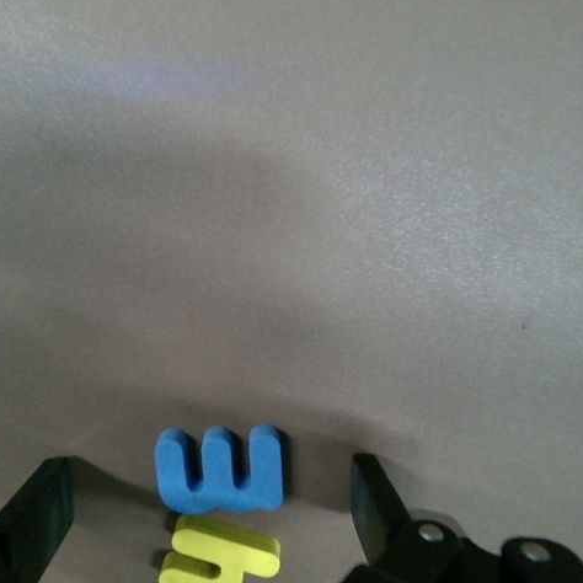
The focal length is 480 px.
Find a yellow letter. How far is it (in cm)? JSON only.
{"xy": [220, 555], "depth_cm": 14.1}
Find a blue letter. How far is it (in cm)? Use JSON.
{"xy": [218, 467], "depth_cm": 13.8}
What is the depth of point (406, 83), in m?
0.124
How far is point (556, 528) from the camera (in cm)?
14.6
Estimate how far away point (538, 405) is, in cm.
13.9
